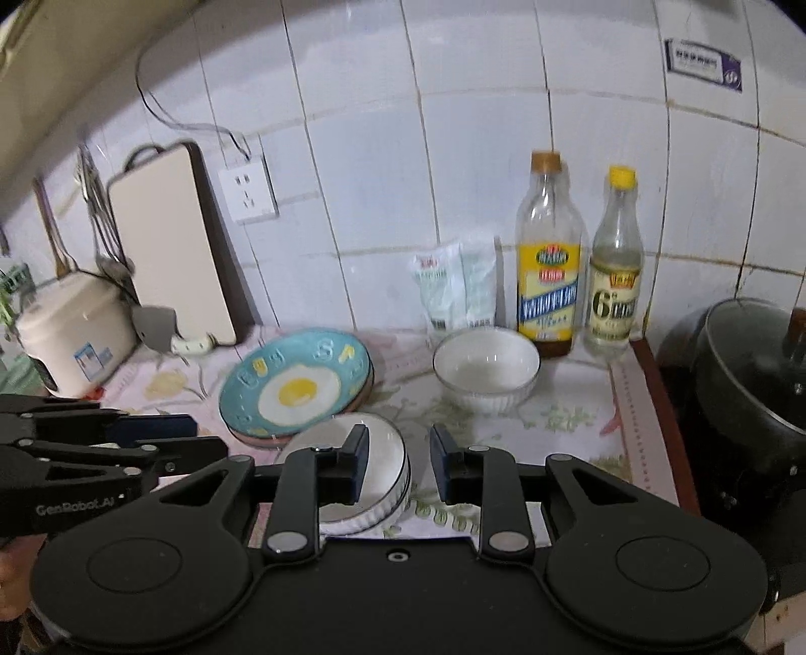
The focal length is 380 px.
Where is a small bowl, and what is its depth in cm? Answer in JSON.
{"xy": [488, 369], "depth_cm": 44.5}
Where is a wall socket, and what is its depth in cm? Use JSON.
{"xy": [245, 185], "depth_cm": 48.4}
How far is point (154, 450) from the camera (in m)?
0.137
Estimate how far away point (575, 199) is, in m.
0.394
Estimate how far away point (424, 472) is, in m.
0.367
